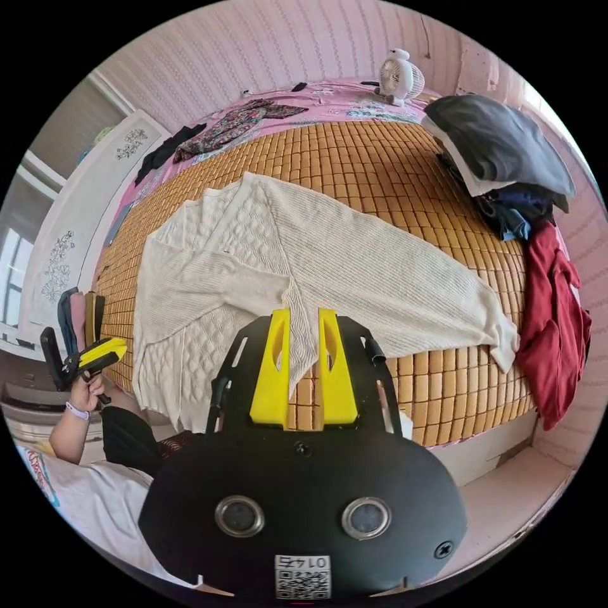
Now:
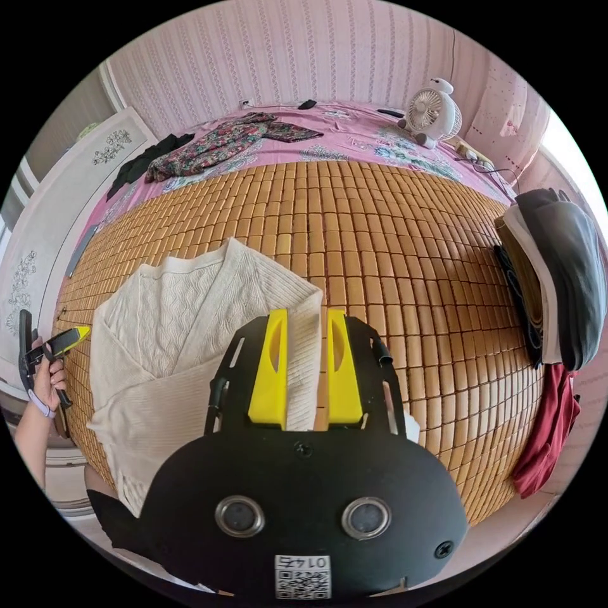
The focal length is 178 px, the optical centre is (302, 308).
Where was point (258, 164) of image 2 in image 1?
[261, 135]
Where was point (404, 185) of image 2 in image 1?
[362, 131]
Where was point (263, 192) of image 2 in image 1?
[265, 150]
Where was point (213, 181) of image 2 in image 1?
[230, 150]
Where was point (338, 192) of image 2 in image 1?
[312, 142]
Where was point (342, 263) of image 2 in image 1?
[310, 172]
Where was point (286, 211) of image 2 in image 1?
[279, 156]
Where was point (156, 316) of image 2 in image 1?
[198, 223]
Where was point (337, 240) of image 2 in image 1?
[308, 164]
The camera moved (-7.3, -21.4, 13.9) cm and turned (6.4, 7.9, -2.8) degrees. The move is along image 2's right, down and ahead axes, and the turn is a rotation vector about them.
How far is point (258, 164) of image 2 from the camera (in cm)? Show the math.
Match in image 1: (261, 135)
Lens distortion: too large to triangulate
Depth by eye ≈ 36.9 cm
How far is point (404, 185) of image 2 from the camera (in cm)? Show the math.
Match in image 1: (362, 131)
Lens distortion: too large to triangulate
Depth by eye ≈ 30.0 cm
